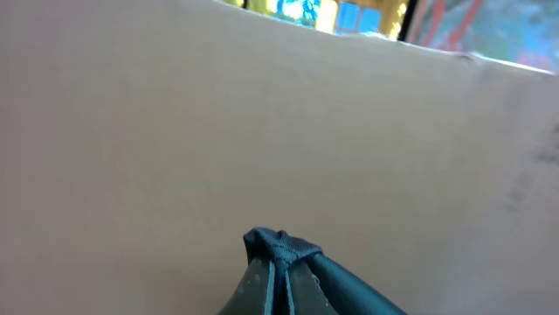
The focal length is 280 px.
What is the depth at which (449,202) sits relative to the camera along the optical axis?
496mm

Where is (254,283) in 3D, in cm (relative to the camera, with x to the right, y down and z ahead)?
(-0.6, 2.9, 6.6)

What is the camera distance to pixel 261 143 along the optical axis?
0.410 m

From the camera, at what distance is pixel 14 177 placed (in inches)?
15.13

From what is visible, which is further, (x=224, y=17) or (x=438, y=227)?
(x=438, y=227)

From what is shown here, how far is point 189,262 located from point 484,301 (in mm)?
627

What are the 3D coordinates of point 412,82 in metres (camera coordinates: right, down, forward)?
(0.190, -0.108, 0.405)

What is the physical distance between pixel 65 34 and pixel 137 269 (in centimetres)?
35.4

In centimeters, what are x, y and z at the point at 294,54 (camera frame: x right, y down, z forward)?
(1.9, -13.5, 37.1)

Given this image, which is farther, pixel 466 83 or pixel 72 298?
pixel 72 298

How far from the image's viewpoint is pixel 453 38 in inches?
59.00

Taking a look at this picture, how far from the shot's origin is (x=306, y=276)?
6.9 cm

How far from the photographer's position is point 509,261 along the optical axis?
0.575 metres

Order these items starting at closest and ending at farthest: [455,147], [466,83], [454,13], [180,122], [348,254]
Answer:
[180,122] → [466,83] → [455,147] → [348,254] → [454,13]

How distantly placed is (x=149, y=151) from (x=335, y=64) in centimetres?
28.2

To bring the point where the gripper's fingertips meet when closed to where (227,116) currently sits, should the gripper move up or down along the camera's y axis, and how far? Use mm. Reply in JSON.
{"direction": "up", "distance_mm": 90}

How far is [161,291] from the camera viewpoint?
1.583ft

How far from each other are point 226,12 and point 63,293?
50.7cm

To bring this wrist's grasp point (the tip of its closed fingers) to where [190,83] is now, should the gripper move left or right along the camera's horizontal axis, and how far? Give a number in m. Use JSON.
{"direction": "left", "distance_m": 0.115}

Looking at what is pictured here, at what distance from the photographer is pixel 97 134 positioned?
0.377 meters

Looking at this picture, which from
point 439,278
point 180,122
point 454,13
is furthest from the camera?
point 454,13

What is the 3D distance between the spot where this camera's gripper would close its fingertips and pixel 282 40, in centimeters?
32.4

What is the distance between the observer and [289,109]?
0.397m

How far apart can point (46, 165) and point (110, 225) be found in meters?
0.118

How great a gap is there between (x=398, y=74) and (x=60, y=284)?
61.6 centimetres

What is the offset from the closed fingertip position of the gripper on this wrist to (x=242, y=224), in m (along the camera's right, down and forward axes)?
(-0.060, 0.072, 0.358)
